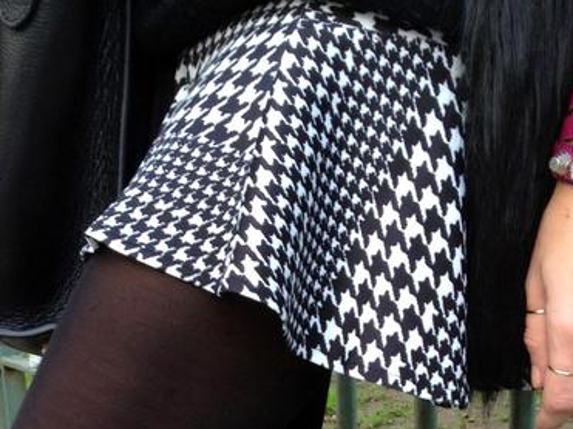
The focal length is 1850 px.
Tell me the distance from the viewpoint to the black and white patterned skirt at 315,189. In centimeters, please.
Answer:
Approximately 99.8 centimeters.
